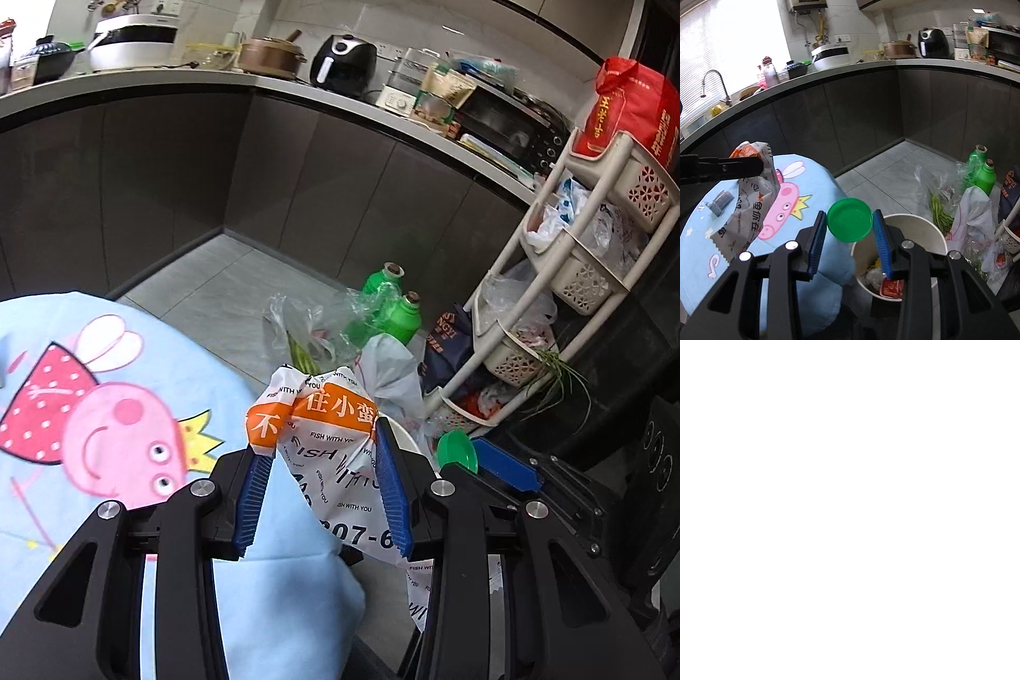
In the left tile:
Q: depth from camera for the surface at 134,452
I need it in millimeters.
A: About 206 mm.
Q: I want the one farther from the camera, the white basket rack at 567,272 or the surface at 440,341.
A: The surface at 440,341.
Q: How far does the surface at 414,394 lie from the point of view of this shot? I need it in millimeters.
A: About 906 mm.
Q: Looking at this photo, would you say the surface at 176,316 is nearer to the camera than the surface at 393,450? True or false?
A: False.
